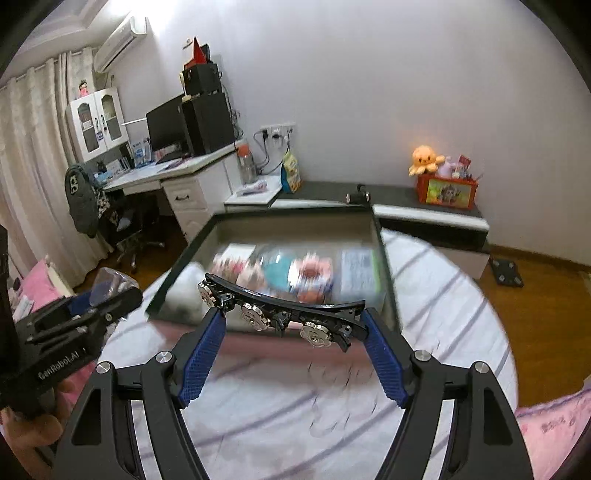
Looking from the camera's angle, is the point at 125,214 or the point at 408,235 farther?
the point at 125,214

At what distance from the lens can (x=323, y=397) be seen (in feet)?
0.611

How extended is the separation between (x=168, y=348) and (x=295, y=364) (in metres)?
0.167

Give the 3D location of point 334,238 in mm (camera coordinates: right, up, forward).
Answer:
(73, 25, 376)

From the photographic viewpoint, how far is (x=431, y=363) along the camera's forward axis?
0.066 meters

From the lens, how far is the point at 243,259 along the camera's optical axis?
1.077 ft

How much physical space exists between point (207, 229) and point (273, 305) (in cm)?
31.0

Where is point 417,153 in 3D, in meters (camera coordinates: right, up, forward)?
(0.653, 0.518, 0.965)

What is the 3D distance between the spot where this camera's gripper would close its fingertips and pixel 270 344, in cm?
9.1

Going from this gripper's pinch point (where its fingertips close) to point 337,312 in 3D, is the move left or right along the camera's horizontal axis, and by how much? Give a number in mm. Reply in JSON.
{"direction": "right", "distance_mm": 22}

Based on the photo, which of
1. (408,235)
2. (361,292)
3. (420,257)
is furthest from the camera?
(408,235)

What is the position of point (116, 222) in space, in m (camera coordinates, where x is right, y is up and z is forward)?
(-1.413, 0.249, 1.438)

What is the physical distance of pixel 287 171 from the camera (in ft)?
4.125

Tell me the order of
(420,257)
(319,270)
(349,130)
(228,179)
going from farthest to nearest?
(228,179), (349,130), (420,257), (319,270)

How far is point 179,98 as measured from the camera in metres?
1.155

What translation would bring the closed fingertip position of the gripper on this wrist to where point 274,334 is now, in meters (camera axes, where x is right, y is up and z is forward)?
(-0.016, -0.036, 0.065)

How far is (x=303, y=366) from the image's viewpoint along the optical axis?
0.711ft

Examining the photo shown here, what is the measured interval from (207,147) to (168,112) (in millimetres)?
572

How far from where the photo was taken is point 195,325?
0.211 m

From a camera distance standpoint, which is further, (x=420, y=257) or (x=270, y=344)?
(x=420, y=257)

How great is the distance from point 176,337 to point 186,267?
11.1 centimetres

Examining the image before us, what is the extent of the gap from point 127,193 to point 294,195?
4.149ft

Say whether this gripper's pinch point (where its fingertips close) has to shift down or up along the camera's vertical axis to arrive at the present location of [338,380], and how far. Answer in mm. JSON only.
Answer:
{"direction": "down", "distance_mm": 90}

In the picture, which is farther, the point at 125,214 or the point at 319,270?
the point at 125,214

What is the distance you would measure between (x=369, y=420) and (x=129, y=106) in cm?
268.8

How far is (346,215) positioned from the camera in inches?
14.27

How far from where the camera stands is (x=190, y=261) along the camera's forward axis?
326 millimetres
